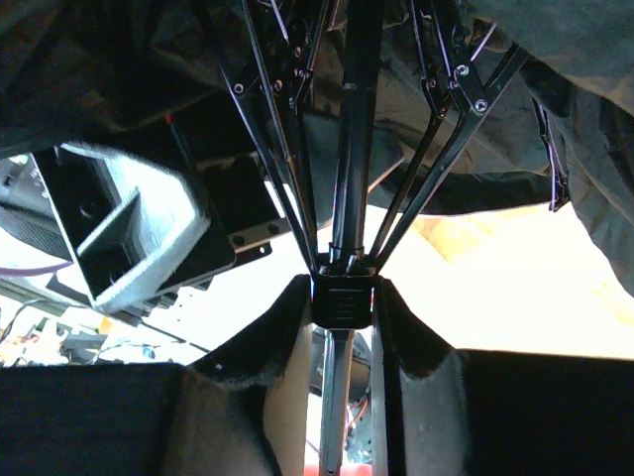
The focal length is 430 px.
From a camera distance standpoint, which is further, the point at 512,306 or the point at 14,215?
the point at 512,306

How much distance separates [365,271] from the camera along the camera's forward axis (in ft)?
0.430

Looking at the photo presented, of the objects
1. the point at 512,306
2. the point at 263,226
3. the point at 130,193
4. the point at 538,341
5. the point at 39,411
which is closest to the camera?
the point at 39,411

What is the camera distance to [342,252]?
127 mm

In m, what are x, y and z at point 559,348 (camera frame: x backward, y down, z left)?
(-0.435, 0.117, -0.257)

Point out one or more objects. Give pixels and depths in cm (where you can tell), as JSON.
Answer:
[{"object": "black runner", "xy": [345, 297], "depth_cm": 13.1}, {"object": "ribs", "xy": [271, 129]}]

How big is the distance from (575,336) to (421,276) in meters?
0.272

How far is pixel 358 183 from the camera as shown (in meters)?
0.121

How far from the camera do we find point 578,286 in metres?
0.452

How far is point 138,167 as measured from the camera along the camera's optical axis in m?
0.142

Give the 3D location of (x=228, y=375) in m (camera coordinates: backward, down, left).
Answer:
(-0.068, 0.022, 0.014)

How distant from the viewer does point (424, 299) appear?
646mm

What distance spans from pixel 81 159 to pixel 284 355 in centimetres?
13.7

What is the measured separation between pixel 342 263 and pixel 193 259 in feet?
0.268

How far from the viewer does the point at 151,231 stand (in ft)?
0.483

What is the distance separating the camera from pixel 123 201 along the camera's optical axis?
151 mm

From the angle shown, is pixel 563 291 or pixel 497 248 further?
pixel 497 248
